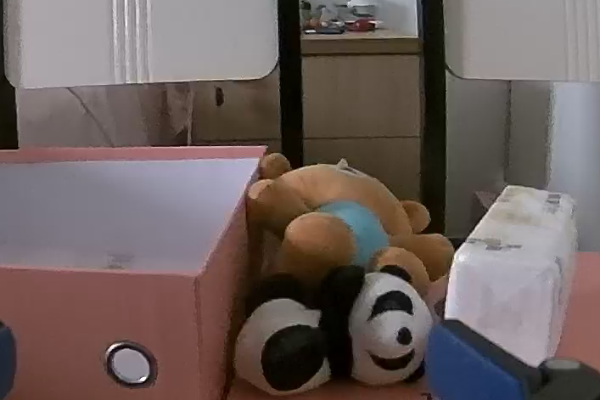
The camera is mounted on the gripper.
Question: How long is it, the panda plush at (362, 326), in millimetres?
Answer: 101

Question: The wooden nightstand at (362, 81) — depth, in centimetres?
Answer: 102.0

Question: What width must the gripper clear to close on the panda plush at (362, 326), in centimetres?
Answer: 5.6

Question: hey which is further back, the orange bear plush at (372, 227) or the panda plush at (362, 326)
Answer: orange bear plush

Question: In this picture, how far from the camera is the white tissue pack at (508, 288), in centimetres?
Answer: 27.3

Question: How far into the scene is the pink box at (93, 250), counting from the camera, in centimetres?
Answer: 64.2

